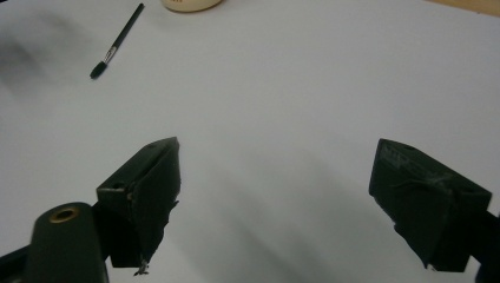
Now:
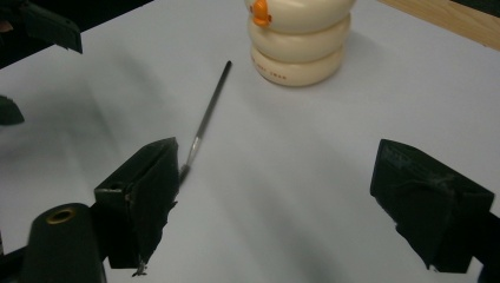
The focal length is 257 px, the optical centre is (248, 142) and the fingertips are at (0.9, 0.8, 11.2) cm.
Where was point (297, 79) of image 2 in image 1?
[193, 1]
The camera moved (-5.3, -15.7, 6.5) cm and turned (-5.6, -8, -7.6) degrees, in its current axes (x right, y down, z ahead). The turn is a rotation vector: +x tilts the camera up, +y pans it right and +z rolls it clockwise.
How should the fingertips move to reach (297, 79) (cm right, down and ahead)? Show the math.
In image 1: (193, 1)
Lens distortion: small
Corrected for the turn = (193, 1) rotated by (5.6, 8, 7.6) degrees = (249, -35)
Parallax in y = -35 - 79 = -114 px
Pixels from centre = -35 - 142 = -177 px
Depth = (focal length * move down - pixels from centre * move ahead) / parallax = (257 * (-15.7) - (-177) * 6.5) / (-114) = (-4034.9 - (-1150.5)) / (-114) = -2884.4 / (-114) = 25.3 cm
Right of the camera = (x - centre x) * depth / focal length = (297 - 248) * 25.3 / 257 = 4.8 cm
Down from the camera = (y - centre y) * depth / focal length = (79 - 142) * 25.3 / 257 = -6.2 cm
From the fingertips = (right, down, depth) - fingertips = (4.8, -6.2, 25.3) - (0.9, 0.8, 11.2) = (3.9, -7.0, 14.1) cm
If I closed now, would that point be between the fingertips? no
